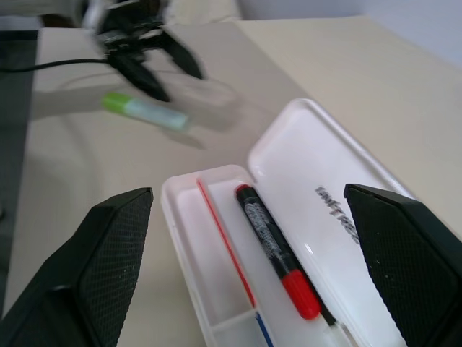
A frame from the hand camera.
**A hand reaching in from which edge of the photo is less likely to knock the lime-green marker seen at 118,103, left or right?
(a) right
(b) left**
a

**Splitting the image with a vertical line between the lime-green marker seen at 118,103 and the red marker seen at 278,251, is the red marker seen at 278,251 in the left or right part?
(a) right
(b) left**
a

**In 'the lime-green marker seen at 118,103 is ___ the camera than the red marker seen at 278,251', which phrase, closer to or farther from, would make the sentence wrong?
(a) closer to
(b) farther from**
a

